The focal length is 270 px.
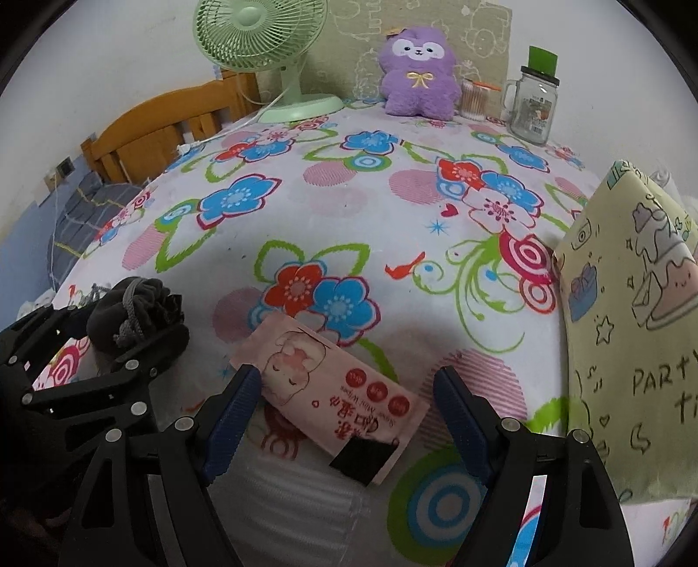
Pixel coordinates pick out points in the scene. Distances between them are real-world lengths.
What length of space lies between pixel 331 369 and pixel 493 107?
1.926 feet

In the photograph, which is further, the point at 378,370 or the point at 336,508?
the point at 378,370

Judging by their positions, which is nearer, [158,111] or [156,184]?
[156,184]

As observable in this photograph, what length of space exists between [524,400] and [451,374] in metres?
0.050

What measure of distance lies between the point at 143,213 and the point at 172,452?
1.020ft

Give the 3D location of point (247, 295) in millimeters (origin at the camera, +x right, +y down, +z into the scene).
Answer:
(-61, -2, 158)

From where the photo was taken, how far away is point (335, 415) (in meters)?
0.107

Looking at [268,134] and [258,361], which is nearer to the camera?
[258,361]

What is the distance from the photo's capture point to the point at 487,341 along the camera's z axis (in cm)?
12.9

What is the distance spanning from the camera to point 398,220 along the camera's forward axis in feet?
0.628

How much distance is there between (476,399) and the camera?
0.084 metres

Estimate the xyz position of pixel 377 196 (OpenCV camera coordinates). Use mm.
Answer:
(25, -85, 212)

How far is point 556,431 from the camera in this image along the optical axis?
94 millimetres

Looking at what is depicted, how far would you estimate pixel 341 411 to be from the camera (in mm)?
108

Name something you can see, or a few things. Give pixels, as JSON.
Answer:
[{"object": "yellow cartoon pillow", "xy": [632, 327]}]

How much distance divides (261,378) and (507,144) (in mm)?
438

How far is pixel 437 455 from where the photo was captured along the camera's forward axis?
0.322ft

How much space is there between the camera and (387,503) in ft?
0.287
